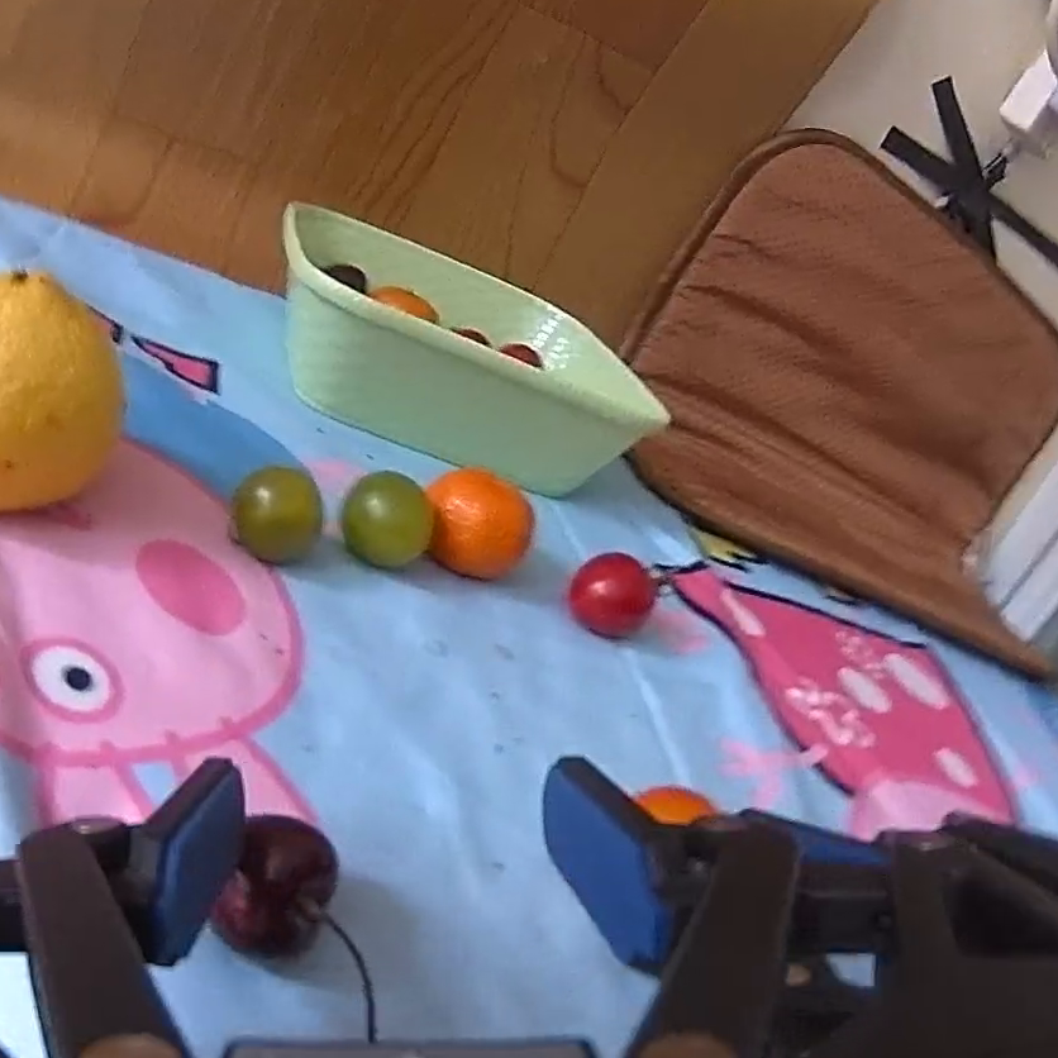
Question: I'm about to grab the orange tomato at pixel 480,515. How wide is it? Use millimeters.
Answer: 32 mm

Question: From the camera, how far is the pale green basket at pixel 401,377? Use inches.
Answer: 13.9 in

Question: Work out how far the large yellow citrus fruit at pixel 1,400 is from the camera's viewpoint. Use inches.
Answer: 8.1 in

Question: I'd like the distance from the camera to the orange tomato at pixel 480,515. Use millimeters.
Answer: 295 mm

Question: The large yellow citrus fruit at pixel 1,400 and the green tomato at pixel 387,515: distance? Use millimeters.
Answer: 120 mm

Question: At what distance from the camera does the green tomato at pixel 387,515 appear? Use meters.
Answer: 0.281 m

